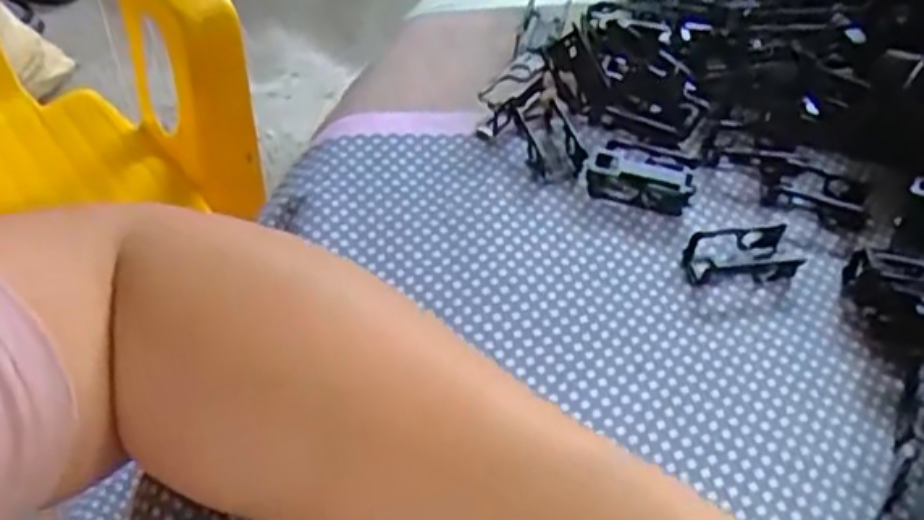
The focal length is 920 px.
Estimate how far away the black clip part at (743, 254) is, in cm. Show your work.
Opposite edges: (682, 269), (805, 259)
True size ≈ 4.6 cm
Apparent size = √((805 − 682)² + (269 − 259)²) = 123 px
Depth = focal length × true size / apparent size = 920 × 4.6 / 123 = 34.4 cm
